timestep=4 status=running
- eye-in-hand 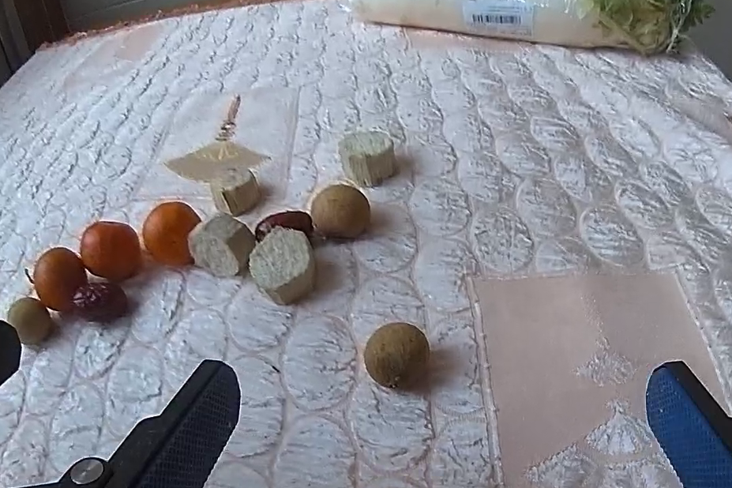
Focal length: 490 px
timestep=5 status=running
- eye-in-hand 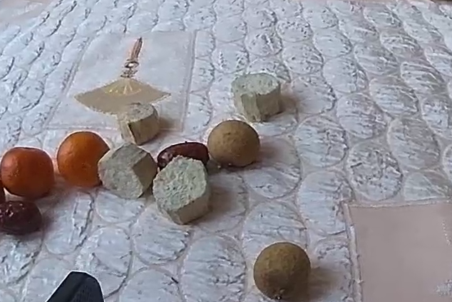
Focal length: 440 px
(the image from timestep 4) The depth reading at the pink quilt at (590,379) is 18.2 cm.
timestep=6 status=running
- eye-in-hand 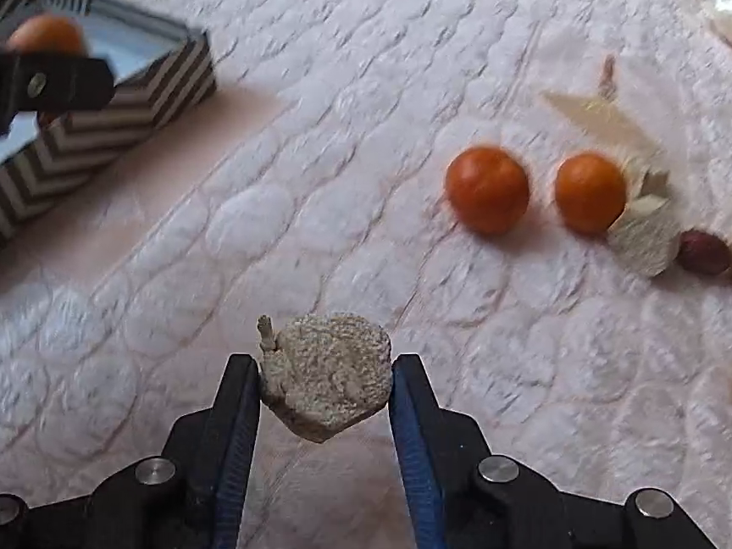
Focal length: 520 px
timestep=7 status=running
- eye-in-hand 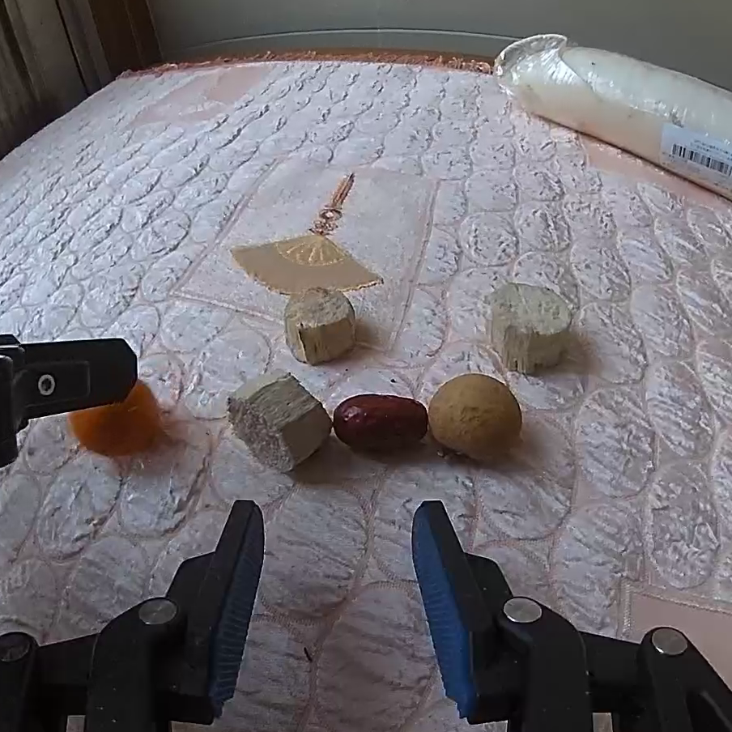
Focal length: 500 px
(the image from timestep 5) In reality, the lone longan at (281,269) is 2.5 cm wide.
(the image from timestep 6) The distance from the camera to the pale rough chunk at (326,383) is 11.2 cm.
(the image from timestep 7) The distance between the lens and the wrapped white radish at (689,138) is 21.6 cm.
